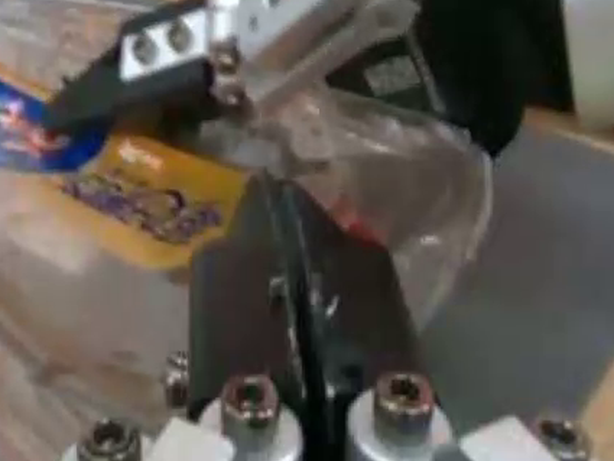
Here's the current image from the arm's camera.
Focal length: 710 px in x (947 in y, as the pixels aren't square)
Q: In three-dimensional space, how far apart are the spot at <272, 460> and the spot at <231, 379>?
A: 1.4 cm
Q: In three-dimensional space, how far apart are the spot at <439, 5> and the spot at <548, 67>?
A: 2.4 cm
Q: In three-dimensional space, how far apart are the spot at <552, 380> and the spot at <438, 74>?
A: 6.4 cm
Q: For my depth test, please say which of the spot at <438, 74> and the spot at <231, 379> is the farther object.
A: the spot at <438, 74>
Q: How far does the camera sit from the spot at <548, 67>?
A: 14.1 cm
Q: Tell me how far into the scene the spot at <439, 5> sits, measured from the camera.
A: 13.3 cm
